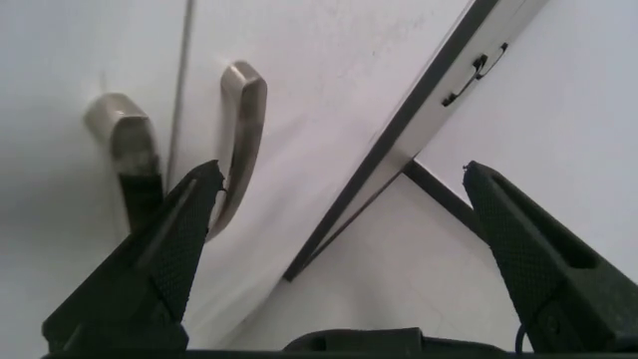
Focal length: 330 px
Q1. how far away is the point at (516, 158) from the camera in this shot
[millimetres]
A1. 1002 millimetres

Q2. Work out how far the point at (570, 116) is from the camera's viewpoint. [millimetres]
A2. 888 millimetres

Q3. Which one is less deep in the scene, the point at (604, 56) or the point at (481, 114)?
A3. the point at (604, 56)

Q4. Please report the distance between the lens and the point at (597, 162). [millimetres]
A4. 898 millimetres

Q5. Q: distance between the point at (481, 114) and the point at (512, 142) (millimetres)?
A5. 126 millimetres

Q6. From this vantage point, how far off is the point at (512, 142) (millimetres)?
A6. 991 millimetres

